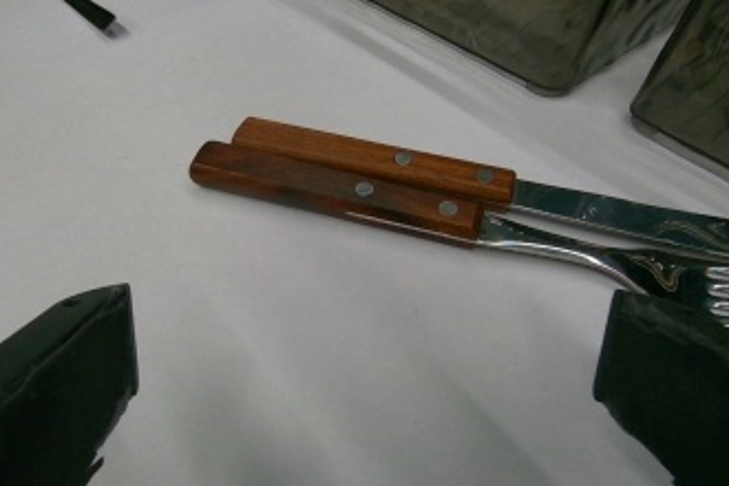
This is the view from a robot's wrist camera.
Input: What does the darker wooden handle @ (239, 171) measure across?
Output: 1.4 cm
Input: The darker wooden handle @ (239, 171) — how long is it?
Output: 9.5 cm
